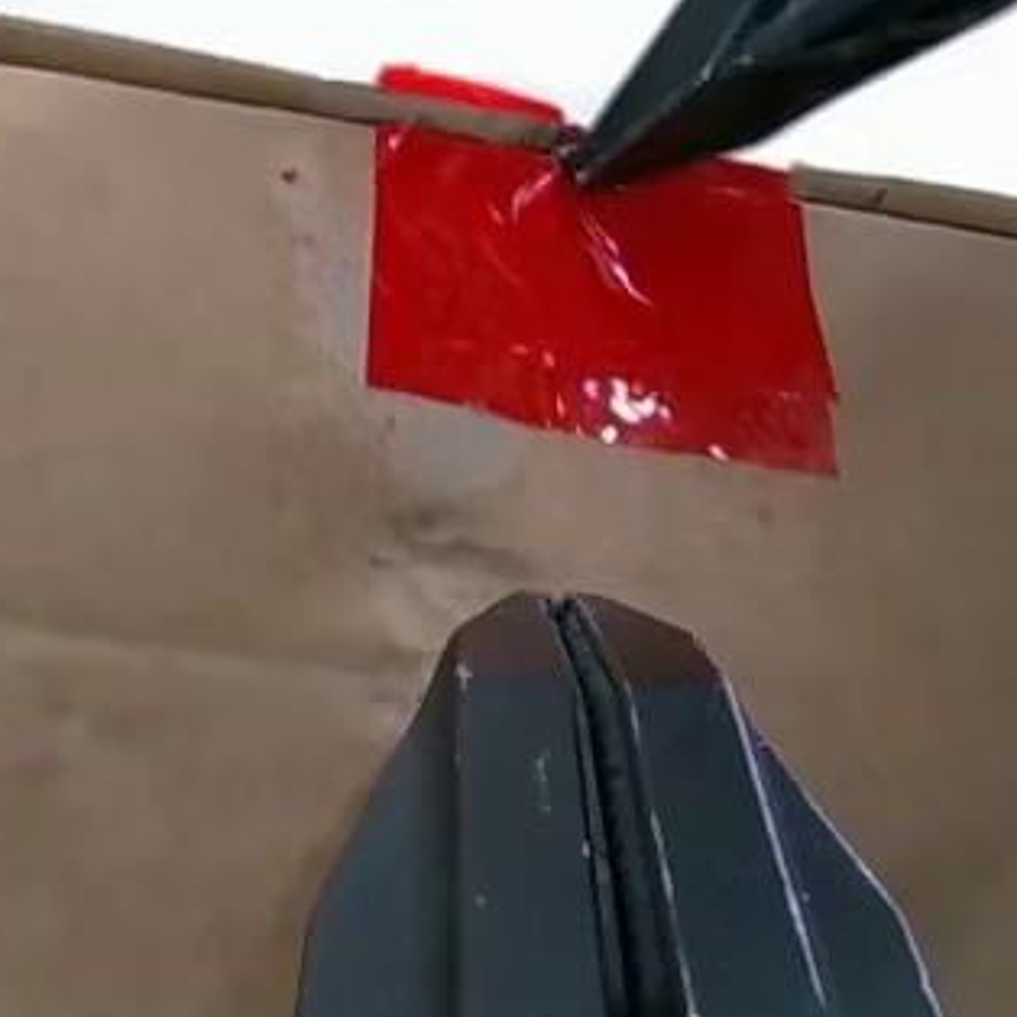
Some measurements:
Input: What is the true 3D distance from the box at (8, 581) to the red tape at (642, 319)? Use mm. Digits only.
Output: 63
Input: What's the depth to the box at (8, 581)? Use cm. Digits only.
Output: 9.7
